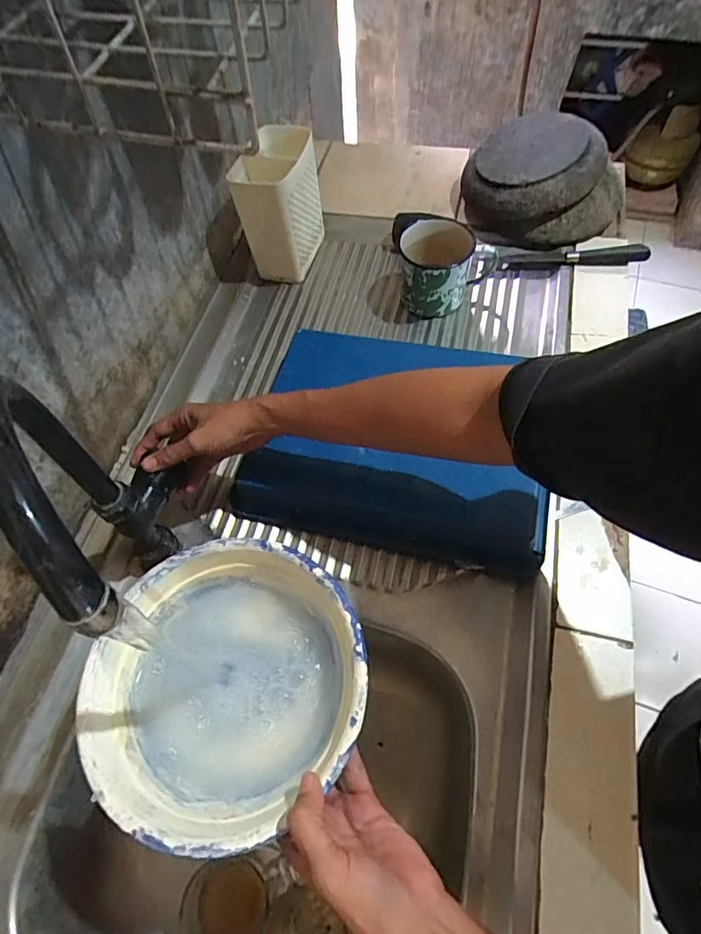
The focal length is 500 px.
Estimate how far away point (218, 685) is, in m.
0.342
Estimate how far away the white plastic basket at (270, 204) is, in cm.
70.9
